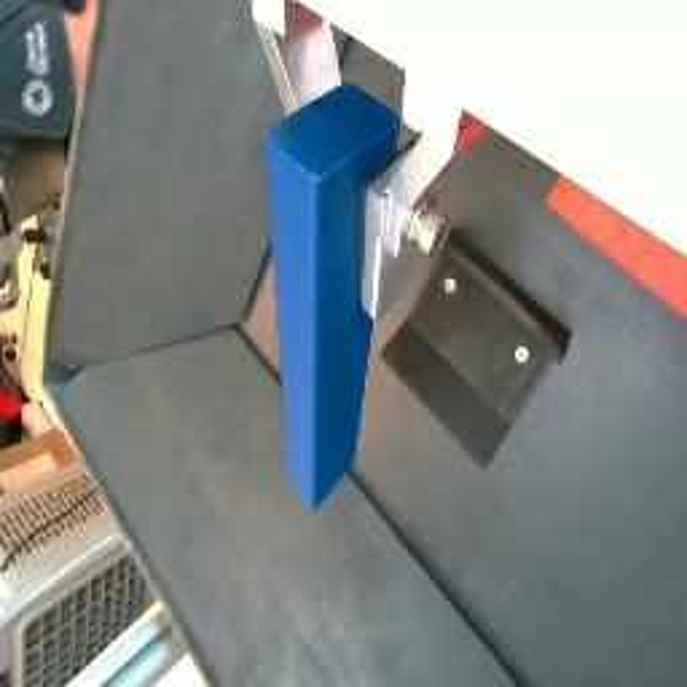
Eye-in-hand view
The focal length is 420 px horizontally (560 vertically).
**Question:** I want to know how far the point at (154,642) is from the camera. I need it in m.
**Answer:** 0.452 metres

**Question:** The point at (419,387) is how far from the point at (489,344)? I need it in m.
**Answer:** 0.067 metres

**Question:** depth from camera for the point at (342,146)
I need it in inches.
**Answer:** 4.4 inches

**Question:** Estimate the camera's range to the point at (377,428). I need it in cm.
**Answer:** 44.8 centimetres

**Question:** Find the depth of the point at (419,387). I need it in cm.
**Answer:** 38.0 centimetres

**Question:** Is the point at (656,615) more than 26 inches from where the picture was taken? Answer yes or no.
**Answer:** no

